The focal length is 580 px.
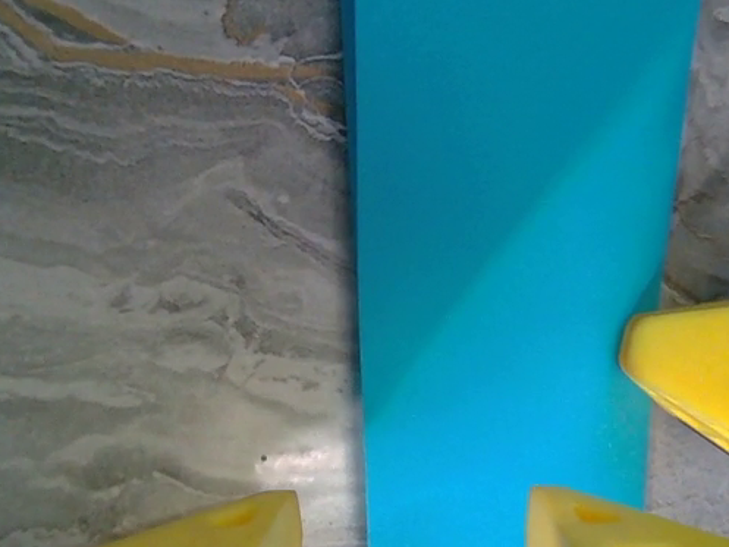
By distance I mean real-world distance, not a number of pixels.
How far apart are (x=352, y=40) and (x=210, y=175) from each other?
0.106 feet

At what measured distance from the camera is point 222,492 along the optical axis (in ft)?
0.313

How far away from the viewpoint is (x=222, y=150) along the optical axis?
0.088 metres

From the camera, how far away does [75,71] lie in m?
0.077

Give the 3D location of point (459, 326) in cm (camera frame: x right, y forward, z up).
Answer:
(2.0, 11.7, -1.1)

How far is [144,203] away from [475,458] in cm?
8.6

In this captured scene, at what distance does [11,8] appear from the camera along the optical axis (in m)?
0.072

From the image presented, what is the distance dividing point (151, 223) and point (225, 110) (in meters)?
0.020

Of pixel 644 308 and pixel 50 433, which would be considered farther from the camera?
pixel 644 308

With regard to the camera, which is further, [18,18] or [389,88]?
[389,88]

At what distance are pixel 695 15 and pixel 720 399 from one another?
0.312 feet

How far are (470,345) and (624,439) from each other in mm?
69

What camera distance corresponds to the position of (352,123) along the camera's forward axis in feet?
0.321

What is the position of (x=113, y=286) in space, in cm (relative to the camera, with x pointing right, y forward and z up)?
(-3.5, 8.2, -0.2)

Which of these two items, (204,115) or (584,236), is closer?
(204,115)

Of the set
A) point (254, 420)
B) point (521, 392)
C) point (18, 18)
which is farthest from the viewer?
point (521, 392)

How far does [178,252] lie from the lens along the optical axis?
86 mm

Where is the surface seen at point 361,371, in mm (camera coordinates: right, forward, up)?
(0, 106, -18)

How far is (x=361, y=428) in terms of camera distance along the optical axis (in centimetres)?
10.8

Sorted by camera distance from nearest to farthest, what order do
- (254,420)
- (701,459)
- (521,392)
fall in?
(254,420) < (521,392) < (701,459)

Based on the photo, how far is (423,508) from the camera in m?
0.119

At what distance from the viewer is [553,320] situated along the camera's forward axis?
0.430 ft
